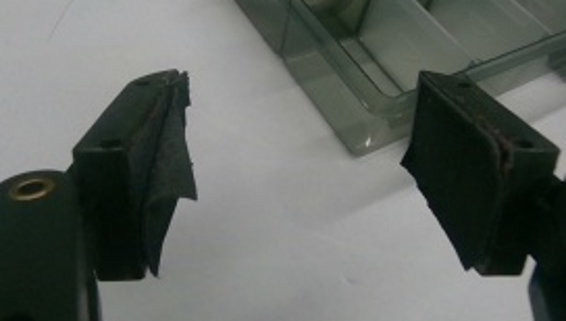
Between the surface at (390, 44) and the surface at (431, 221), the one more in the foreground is the surface at (431, 221).
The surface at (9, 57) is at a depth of 19.1 cm.
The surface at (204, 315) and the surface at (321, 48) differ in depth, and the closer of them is the surface at (204, 315).
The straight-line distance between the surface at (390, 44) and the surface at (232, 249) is 12.2 cm.
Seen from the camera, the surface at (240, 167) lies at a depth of 18.2 cm.
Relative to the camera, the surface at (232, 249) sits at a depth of 16.3 cm.
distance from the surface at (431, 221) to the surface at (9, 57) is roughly 19.1 cm
